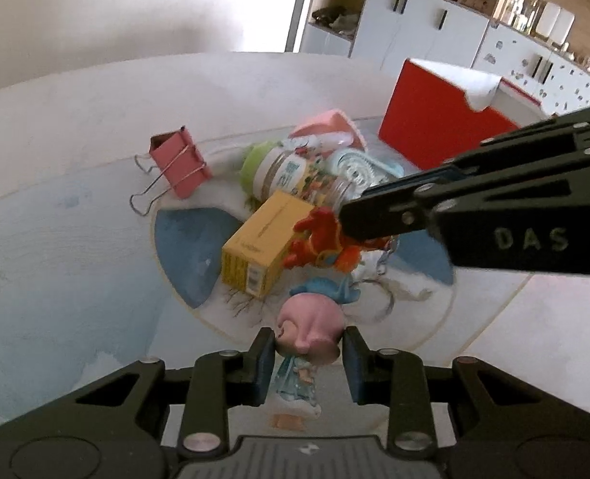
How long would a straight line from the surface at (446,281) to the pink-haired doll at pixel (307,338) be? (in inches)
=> Looks like 6.8 inches.
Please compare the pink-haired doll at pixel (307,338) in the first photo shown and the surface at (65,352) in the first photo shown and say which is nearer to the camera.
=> Looks like the pink-haired doll at pixel (307,338) in the first photo shown.
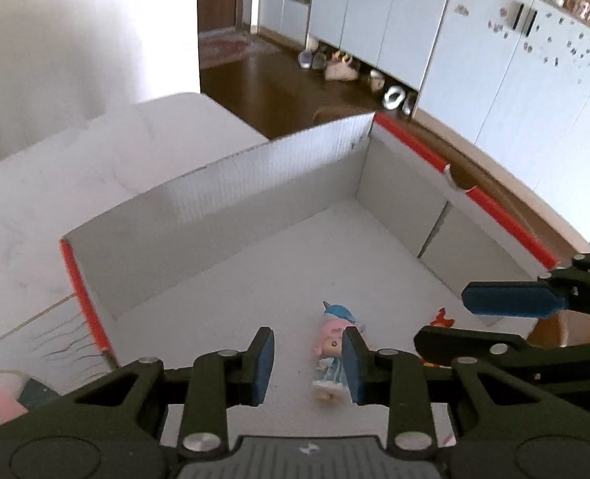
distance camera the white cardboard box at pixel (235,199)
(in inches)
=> Around 10.9 inches.
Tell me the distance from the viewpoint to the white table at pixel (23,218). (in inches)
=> About 13.0 inches.
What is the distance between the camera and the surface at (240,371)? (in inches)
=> I'd estimate 4.1 inches.
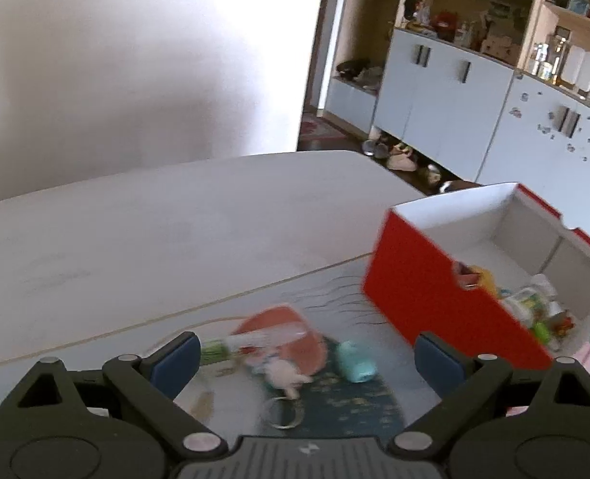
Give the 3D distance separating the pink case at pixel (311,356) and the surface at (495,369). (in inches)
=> The distance is about 8.2 inches.
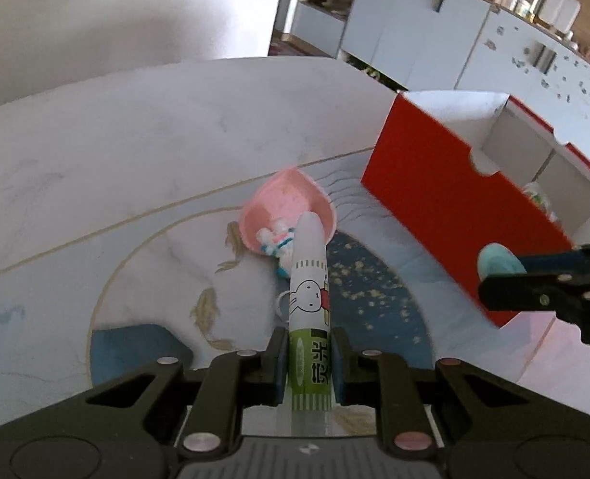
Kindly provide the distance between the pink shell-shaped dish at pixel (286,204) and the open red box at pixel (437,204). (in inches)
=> They're about 5.3 inches apart.
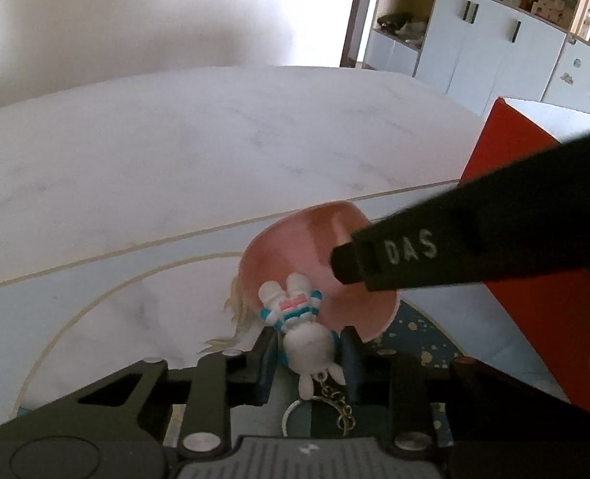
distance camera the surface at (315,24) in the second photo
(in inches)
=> 84.0 inches or so.
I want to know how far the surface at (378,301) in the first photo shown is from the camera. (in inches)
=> That's 9.4 inches.
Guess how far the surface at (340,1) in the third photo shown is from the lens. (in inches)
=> About 96.8 inches.
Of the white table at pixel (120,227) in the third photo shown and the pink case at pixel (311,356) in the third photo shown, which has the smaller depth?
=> That would be the pink case.
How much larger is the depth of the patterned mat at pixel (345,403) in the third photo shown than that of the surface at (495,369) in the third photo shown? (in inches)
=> Roughly 7.5 inches farther from the camera.
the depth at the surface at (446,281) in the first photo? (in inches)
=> About 10.5 inches from the camera.
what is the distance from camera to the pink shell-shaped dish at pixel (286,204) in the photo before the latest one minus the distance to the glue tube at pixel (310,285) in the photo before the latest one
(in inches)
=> Estimated 3.8 inches.
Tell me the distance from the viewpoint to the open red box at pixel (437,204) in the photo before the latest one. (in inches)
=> It's roughly 11.6 inches from the lens.
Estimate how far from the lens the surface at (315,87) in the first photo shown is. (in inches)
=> 20.2 inches, roughly.
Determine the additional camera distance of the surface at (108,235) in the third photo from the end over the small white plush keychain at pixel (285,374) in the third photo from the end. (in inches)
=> 5.0 inches, approximately.
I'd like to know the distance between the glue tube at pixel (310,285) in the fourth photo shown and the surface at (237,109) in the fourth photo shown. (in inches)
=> It comes to 12.8 inches.
